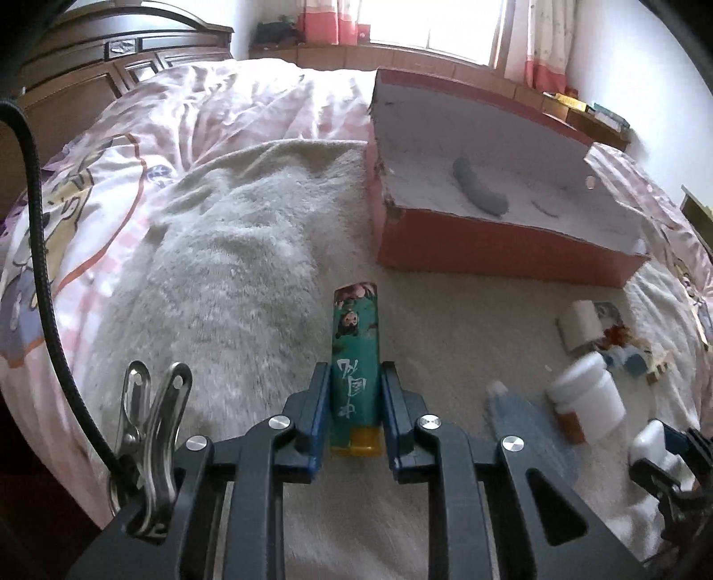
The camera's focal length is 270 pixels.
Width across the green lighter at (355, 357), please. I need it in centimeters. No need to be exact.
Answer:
roughly 2 cm
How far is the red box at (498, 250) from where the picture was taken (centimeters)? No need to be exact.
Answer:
I'd estimate 15 cm.
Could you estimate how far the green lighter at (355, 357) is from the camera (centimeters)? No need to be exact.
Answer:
The green lighter at (355, 357) sits about 11 cm away.
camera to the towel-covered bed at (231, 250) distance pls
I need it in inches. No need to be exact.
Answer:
I'd say 6 in.
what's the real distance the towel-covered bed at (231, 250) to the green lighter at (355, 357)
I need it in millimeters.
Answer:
Straight line: 99 mm.
